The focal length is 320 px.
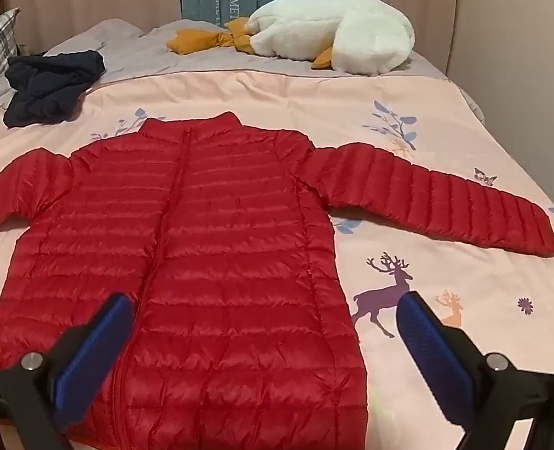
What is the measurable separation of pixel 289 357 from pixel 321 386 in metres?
0.037

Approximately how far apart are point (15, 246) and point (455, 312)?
0.561 meters

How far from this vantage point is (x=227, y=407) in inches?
8.67

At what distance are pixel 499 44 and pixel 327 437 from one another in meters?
1.419

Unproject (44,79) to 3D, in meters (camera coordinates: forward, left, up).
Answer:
(0.625, 0.615, 0.376)

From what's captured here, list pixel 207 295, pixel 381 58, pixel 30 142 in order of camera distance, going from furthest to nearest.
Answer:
pixel 381 58 → pixel 30 142 → pixel 207 295

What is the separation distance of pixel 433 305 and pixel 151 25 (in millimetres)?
1552

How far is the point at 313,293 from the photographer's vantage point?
31.6 centimetres

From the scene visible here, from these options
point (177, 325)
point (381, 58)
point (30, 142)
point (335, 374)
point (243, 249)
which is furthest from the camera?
point (381, 58)

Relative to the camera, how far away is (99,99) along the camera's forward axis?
0.706 m

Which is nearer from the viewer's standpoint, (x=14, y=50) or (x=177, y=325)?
(x=177, y=325)

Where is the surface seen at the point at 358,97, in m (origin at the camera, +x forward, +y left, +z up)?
(0.739, -0.205, 0.314)

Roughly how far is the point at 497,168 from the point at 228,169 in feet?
1.734

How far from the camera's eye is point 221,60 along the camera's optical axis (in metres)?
0.780

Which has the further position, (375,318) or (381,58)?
(381,58)

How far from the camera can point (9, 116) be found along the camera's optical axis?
2.097ft

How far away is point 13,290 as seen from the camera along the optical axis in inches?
11.41

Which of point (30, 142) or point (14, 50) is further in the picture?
point (14, 50)

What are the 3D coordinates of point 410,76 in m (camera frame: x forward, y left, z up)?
(0.748, -0.365, 0.393)

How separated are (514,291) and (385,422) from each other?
0.820 ft

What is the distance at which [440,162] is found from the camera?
0.546 m

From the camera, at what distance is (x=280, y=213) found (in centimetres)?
39.6

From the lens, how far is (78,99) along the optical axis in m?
0.679
